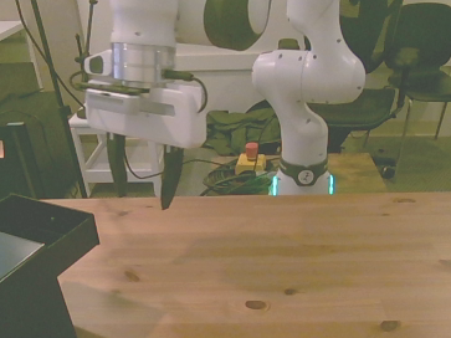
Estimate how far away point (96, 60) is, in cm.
66.2
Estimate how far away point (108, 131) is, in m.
0.718
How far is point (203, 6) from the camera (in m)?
0.636
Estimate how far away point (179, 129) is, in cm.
63.9
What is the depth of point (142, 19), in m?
0.604
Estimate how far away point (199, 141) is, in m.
0.643
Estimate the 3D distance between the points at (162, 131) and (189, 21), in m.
0.152
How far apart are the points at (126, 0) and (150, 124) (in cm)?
15.4
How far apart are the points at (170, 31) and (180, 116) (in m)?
0.110
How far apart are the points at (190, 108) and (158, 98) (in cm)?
5.3
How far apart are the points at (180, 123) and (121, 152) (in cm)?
13.3
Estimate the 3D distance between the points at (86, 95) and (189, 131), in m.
0.184
